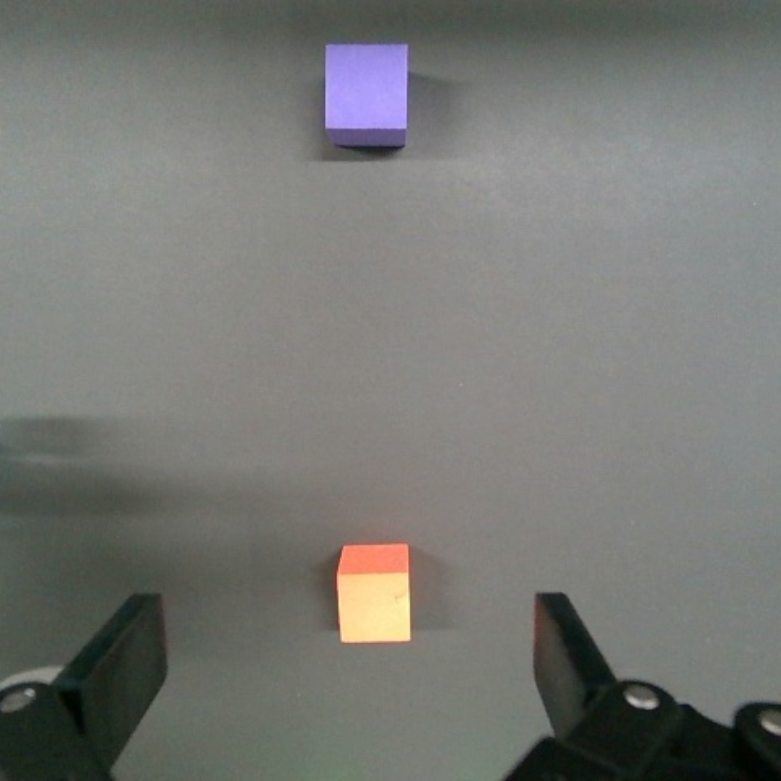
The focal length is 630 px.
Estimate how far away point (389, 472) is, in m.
0.574
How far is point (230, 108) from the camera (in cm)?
52.5
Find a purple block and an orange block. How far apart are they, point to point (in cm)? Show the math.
Purple block: at (365, 93), depth ≈ 46.9 cm
Orange block: at (371, 570), depth ≈ 54.2 cm
Difference across the image ≈ 37.7 cm
Depth difference = 54.2 − 46.9 = 7.3 cm
Distance = √(difference across the image² + depth difference²) = √(37.7² + 7.3²) = 38.4 cm
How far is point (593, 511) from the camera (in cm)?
57.3
